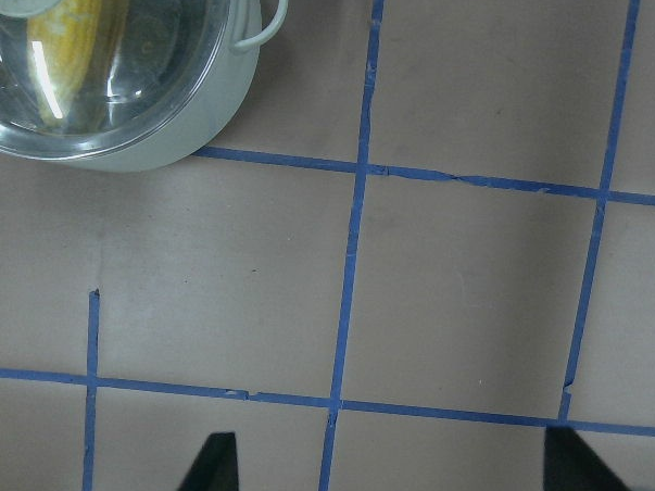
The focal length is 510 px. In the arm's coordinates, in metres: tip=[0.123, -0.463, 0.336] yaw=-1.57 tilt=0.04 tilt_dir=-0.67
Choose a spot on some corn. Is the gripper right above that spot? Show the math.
Corn: at (61, 35)
Where the gripper would land: (355, 288)
Offset right in the image ≈ -0.210 m
Offset up in the image ≈ 0.204 m
Image right, in the arm's axes = (cos(yaw), sin(yaw)) = (cos(-1.57), sin(-1.57)) = (0.001, -1.000)
Image up, in the arm's axes = (-sin(yaw), cos(yaw)) = (1.000, 0.001)
Move = offset right × image right + offset up × image up = -0.210 × (0.001, -1.000) + 0.204 × (1.000, 0.001) = (0.204, 0.210) m
Target = tip + move = (0.123, -0.463) + (0.204, 0.210) = (0.327, -0.253) m
Length of the move = √(0.204² + 0.210²) = 0.293 m
Lined up (within 0.02 m)? 0.293 ≥ 0.02, so no
